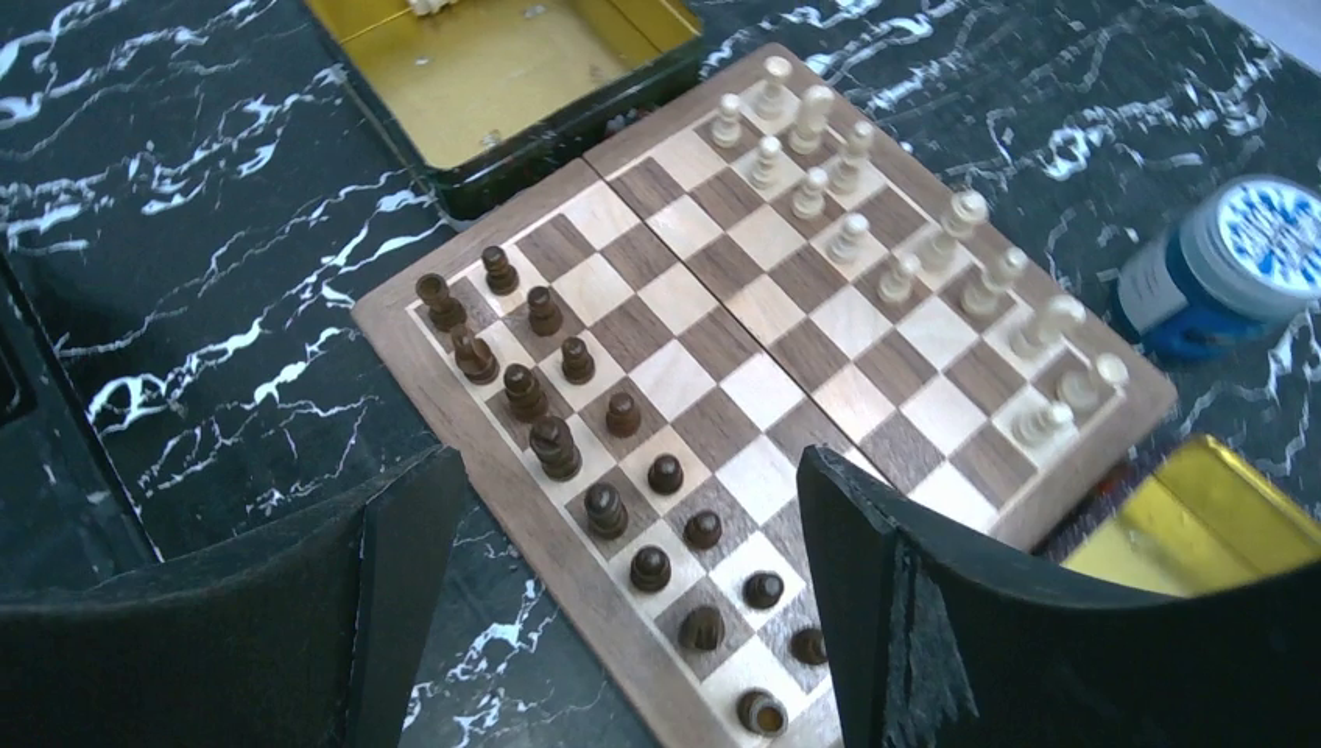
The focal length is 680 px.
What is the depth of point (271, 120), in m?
0.398
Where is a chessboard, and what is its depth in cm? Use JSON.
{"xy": [764, 299], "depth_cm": 33.1}
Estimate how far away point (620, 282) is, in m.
0.333
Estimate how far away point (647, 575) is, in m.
0.259
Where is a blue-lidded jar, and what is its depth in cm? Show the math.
Position in the image: (1222, 279)
Edge pixels: (1188, 215), (1267, 331)
Apparent size = √((1267 - 1188)² + (331 - 215)²) = 140 px
True size ≈ 6.5 cm
Distance = focal length × true size / apparent size = 680 × 6.5 / 140 = 31.6 cm
